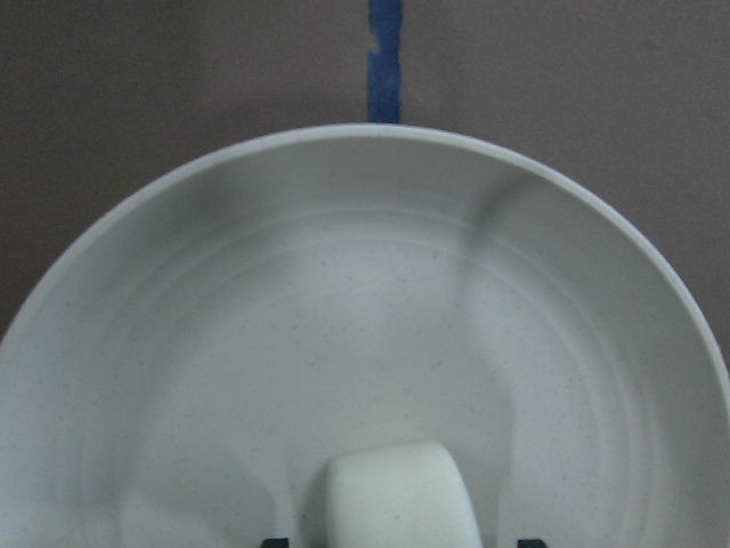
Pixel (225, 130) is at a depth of 5.9 in.
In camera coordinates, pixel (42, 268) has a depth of 5.9 in.
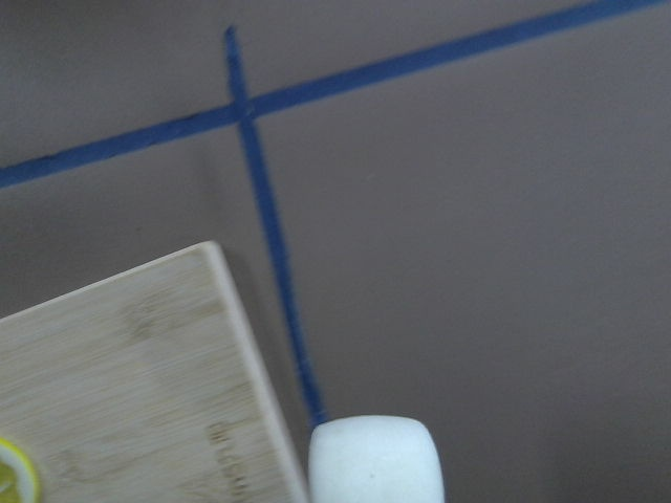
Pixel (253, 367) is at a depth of 9.6 in.
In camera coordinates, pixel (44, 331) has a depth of 9.5 in.
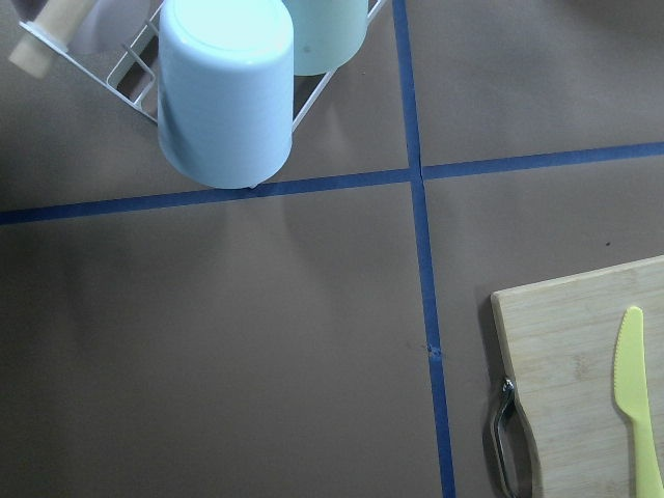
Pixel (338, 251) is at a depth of 14.2 in.
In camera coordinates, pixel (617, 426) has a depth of 13.6 in.
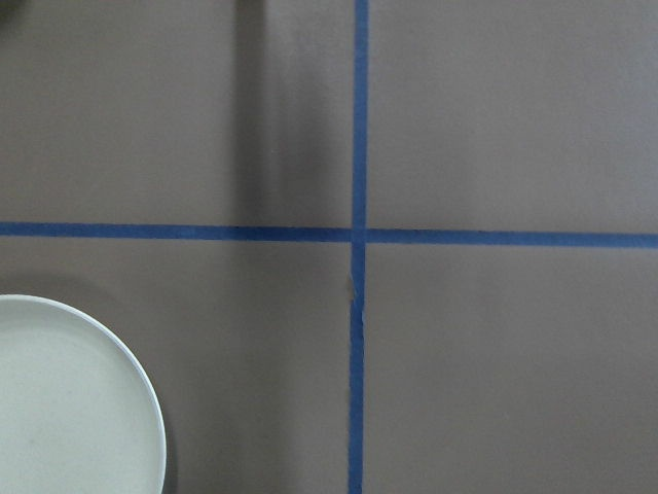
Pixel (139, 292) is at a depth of 13.2 in.
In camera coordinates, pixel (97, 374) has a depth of 12.8 in.
